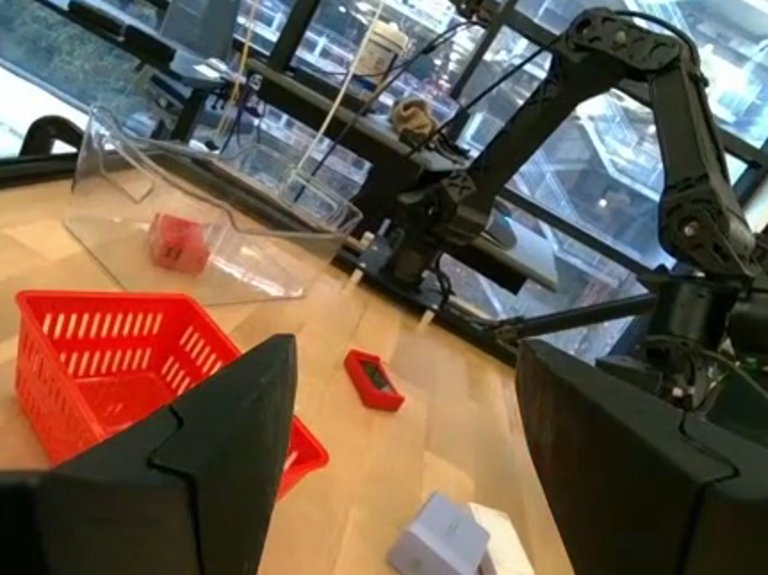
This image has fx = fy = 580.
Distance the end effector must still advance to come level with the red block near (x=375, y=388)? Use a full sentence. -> In the pointing direction, the distance still to close between the jaws and the red block near (x=375, y=388) is 33.7 cm.
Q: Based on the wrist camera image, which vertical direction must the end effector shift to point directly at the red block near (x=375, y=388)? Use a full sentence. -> Going by the hand-eye camera, the hand must shift toward the red block near (x=375, y=388) down.
